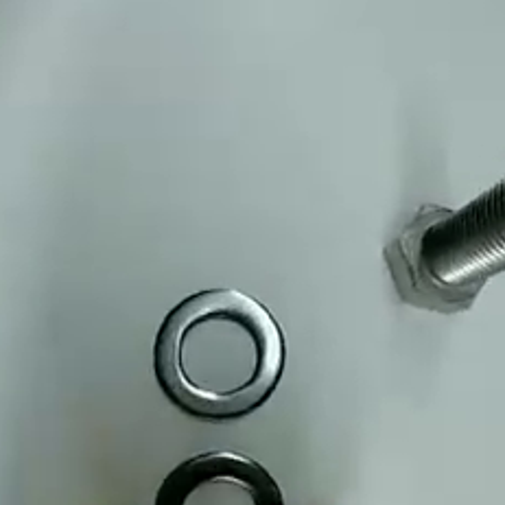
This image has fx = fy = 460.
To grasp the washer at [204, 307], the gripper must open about 4 cm.
